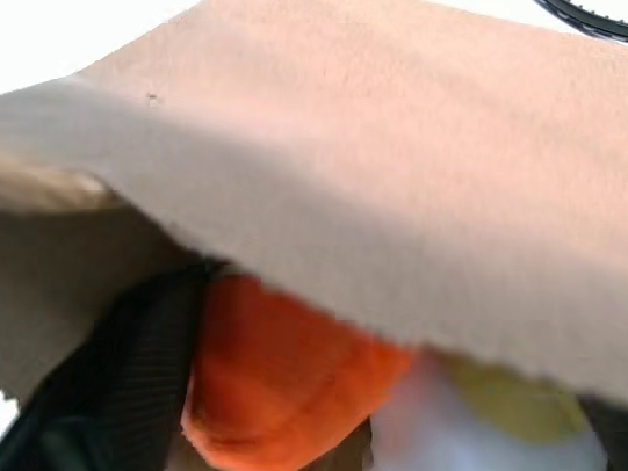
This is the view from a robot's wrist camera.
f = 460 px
### depth from camera for the point at (278,377)
I need it in cm.
8.4 centimeters

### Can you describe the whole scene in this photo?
A tan, paper-like sheet or flap with a rough edge fills much of the view, with a white background behind it. Below the edge are a bright orange, soft-looking object and a blurry white item with a yellowish patch. A dark shape is at the lower left, and part of a black curved object shows in the top right corner.

### How far away from the viewer does the point at (34,340) sit? I need it in cm.
6.9 centimeters

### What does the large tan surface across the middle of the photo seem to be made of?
Brown paper or cardboard

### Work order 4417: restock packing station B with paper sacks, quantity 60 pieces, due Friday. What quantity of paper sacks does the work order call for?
60 pieces

### Can you tell how far the point at (207,422) is from the camera? I need it in cm.
8.6 centimeters

### Need depth of the point at (88,265) from the camera. I need it in cm.
7.1 centimeters

